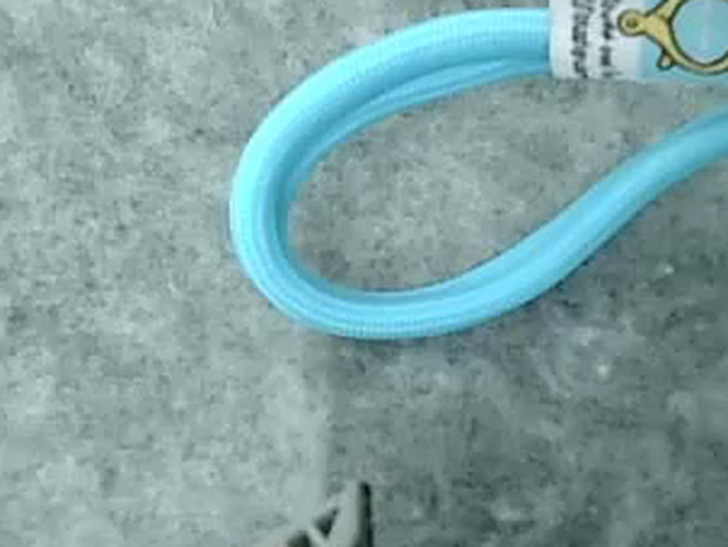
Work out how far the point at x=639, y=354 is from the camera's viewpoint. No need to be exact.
Around 14cm.
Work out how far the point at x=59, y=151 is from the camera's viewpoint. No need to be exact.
Around 15cm.
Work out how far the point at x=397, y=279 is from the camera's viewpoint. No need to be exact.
Around 14cm.
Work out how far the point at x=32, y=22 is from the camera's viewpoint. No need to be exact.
Around 15cm.
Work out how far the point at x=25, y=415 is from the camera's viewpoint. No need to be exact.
Around 14cm.
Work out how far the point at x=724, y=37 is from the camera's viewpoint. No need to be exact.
Around 11cm.
